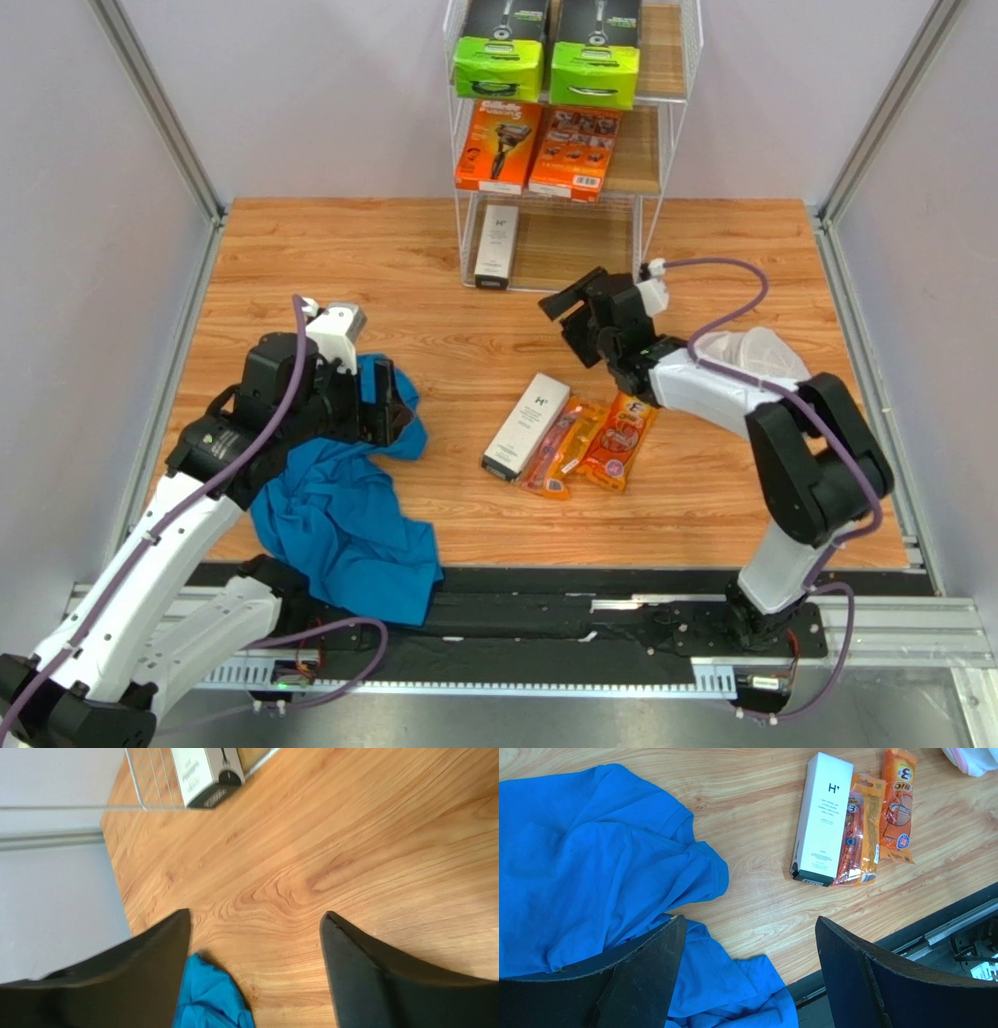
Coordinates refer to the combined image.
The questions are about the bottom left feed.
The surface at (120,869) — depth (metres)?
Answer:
0.682
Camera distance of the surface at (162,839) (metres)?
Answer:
0.479
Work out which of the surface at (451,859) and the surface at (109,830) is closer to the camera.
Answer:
surface at (451,859)
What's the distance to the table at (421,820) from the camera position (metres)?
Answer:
0.180
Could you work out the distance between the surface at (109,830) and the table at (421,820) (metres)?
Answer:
0.670
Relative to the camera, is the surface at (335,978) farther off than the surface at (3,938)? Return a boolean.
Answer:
false
